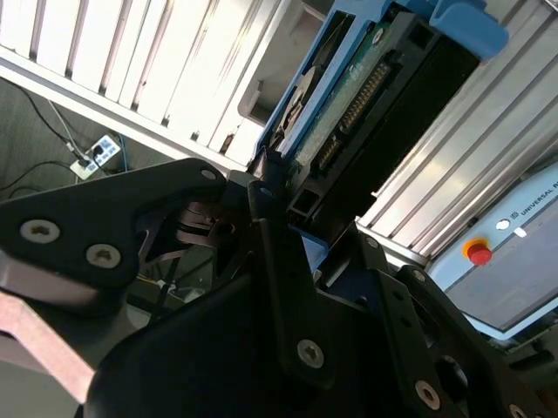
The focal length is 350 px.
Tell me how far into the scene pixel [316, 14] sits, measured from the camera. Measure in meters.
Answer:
roughly 0.324 m
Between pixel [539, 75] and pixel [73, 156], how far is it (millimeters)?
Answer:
roughly 1486 mm
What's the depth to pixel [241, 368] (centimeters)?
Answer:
roughly 6.4 cm
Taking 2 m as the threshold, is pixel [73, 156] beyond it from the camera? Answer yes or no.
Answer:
no
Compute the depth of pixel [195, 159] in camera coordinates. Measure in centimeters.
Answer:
roughly 11.5 cm
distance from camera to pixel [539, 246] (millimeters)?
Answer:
roughly 491 mm
